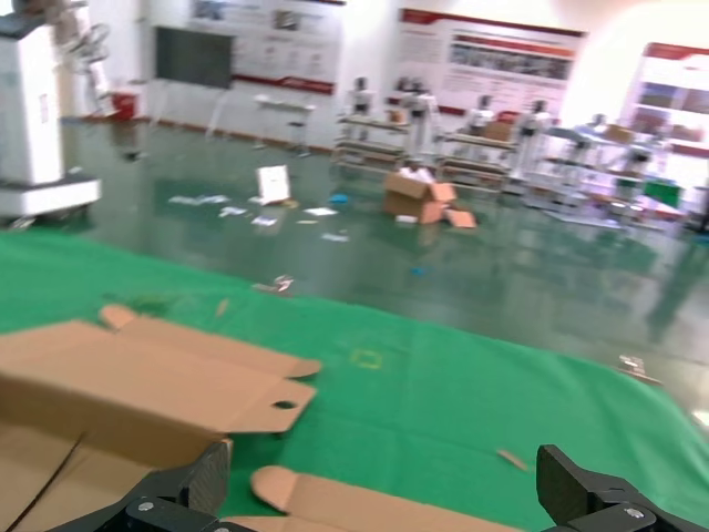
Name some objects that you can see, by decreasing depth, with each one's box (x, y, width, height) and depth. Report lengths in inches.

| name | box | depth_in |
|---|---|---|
| black display board | [155, 27, 79, 62] | 237.1 |
| metal rack | [331, 115, 80, 58] | 236.4 |
| white robot | [343, 78, 34, 63] | 228.1 |
| wall poster | [191, 0, 155, 94] | 227.5 |
| metal rack | [436, 133, 79, 60] | 224.7 |
| white robot | [401, 81, 40, 76] | 222.7 |
| white robot | [455, 95, 40, 66] | 219.6 |
| brown cardboard box | [483, 122, 31, 20] | 218.9 |
| wall poster | [390, 9, 194, 106] | 214.7 |
| white robot | [511, 101, 42, 77] | 213.5 |
| brown cardboard box | [605, 124, 30, 20] | 201.3 |
| wall poster | [624, 43, 85, 115] | 194.9 |
| blue plastic object | [329, 194, 20, 10] | 182.9 |
| brown cardboard box | [384, 173, 72, 51] | 162.2 |
| white robot | [0, 0, 113, 227] | 104.6 |
| brown cardboard box | [0, 307, 315, 225] | 15.1 |
| brown cardboard box | [226, 467, 289, 65] | 14.5 |

